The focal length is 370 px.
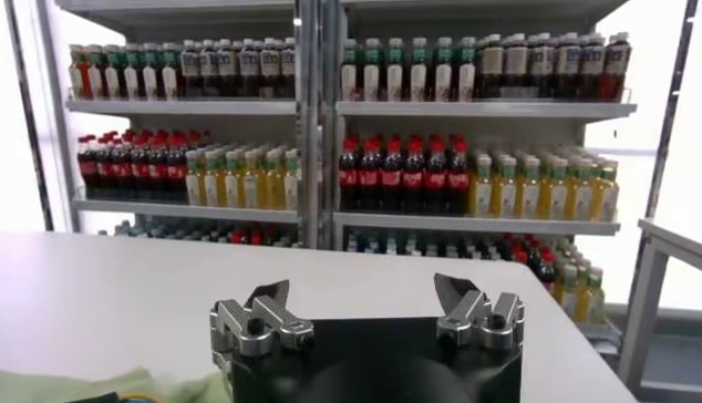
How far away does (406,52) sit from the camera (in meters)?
1.190

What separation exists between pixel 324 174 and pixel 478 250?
0.605 m

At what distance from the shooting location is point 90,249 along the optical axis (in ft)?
2.247

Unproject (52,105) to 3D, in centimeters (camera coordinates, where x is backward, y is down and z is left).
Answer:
(-199.2, -51.6, 161.2)

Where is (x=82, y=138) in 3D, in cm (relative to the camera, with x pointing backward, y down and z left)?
(-133.9, -22.7, 97.7)

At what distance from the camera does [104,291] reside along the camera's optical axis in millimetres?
530

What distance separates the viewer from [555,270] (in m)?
1.193

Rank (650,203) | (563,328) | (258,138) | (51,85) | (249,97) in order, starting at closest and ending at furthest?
(563,328), (650,203), (249,97), (258,138), (51,85)

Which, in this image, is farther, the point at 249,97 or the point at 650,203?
the point at 249,97

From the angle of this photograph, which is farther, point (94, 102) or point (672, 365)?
point (672, 365)

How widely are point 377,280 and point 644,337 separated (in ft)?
2.988

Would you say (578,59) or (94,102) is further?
(94,102)

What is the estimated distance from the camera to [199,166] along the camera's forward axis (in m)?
1.295

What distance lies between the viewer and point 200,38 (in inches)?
58.73

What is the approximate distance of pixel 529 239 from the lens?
1274 millimetres

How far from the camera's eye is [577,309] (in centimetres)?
115.0

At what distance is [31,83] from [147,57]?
127.2 cm

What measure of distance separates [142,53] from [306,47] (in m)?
0.636

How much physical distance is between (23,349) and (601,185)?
4.289 feet

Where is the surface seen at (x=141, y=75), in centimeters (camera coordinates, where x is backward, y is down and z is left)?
(-128.2, -43.6, 73.0)

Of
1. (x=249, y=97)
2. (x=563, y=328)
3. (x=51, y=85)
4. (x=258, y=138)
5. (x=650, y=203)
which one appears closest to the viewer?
(x=563, y=328)

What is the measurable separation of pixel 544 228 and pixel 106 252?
1122mm

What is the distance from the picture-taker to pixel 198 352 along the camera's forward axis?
40.0 centimetres
